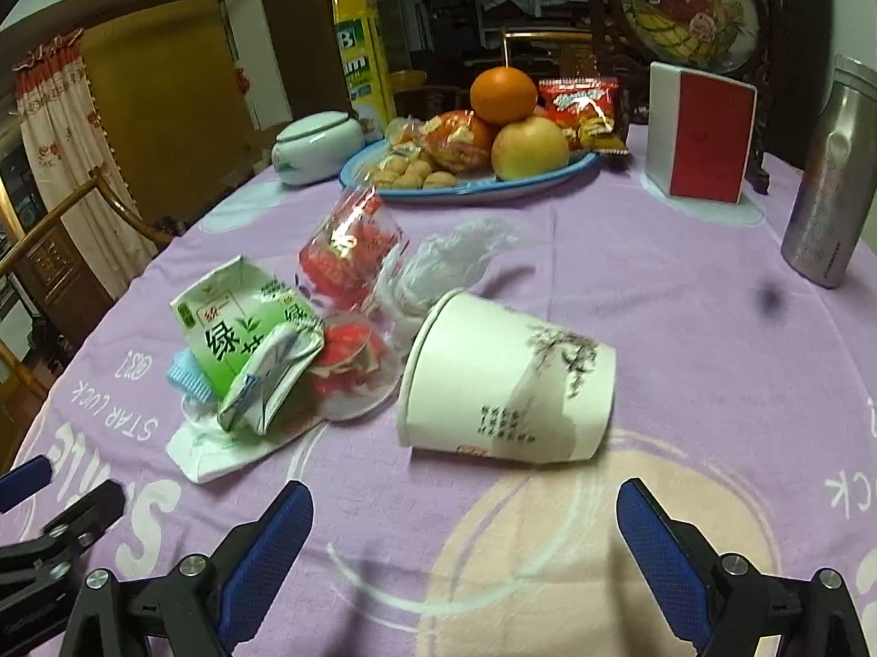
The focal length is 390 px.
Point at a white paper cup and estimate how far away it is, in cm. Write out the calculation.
Position in the image: (506, 382)
Edge pixels: (406, 362), (613, 408)
Apparent size = sqrt((613 - 406)**2 + (408 - 362)**2) = 212 px
True size ~ 8.6 cm
Depth = focal length * true size / apparent size = 390 * 8.6 / 212 = 15.8 cm
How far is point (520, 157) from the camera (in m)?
0.33
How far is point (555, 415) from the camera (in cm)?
15.2
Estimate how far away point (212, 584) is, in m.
0.06
